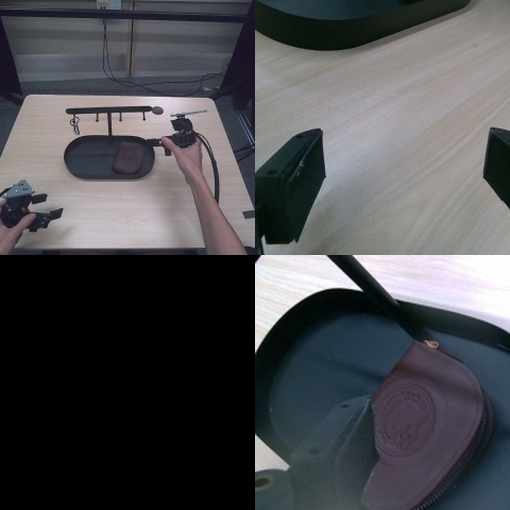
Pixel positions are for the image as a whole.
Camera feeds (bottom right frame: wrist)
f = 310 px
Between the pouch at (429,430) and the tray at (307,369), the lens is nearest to the pouch.
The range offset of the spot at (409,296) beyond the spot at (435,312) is 2.5 inches.
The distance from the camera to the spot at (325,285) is 15.1 inches.
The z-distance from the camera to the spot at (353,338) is 12.2 inches.
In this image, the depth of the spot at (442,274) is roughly 11.2 inches.
